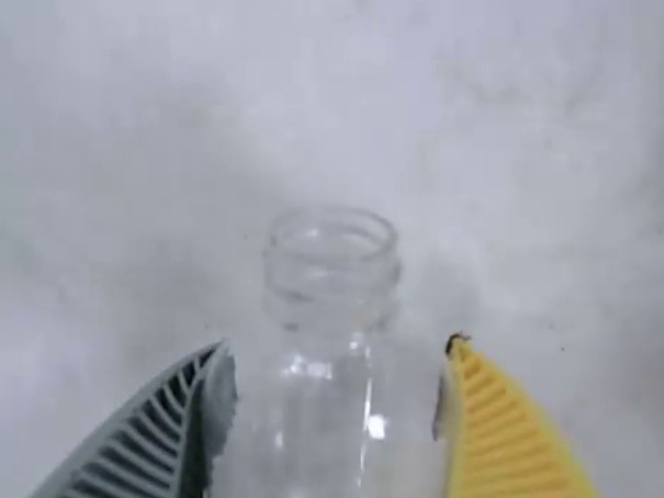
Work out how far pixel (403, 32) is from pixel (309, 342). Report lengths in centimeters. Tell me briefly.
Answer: ~6.9 centimetres
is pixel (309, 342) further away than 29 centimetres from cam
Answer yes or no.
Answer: No
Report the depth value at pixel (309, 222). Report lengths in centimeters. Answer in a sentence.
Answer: It's 13.7 centimetres away.
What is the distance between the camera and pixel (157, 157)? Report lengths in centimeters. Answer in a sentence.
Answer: It's about 13.3 centimetres away.
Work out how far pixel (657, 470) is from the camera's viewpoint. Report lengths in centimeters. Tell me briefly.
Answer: Depth: 14.8 centimetres.
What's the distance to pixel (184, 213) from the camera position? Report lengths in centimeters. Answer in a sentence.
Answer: Its depth is about 13.5 centimetres.
